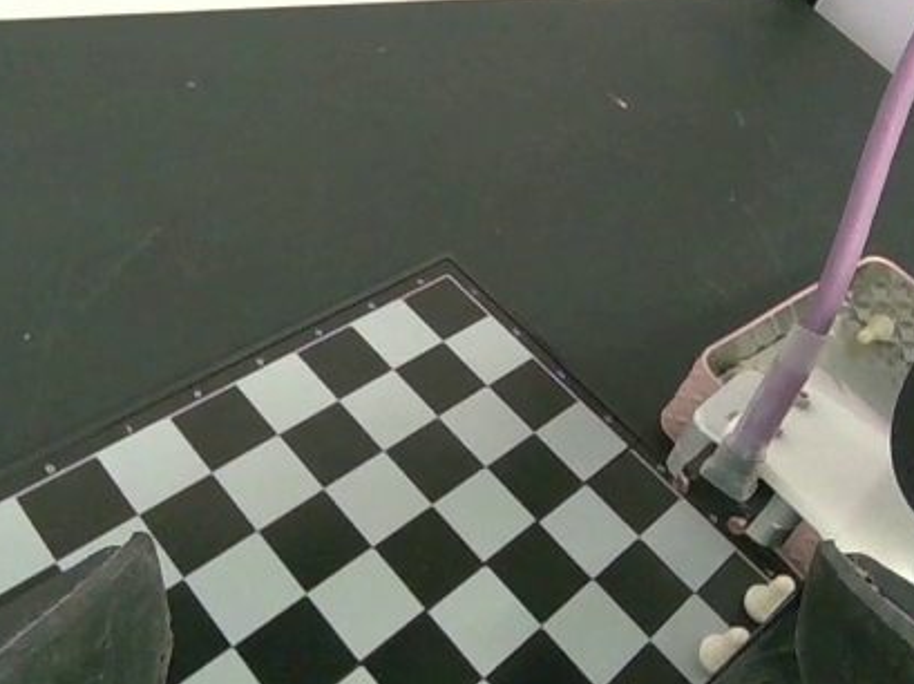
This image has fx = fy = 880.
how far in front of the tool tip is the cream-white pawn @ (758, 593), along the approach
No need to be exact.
20 cm
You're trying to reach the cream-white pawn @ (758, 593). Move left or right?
Right
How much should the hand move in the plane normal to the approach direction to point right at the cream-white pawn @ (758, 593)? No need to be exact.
Right 11 cm and down 19 cm
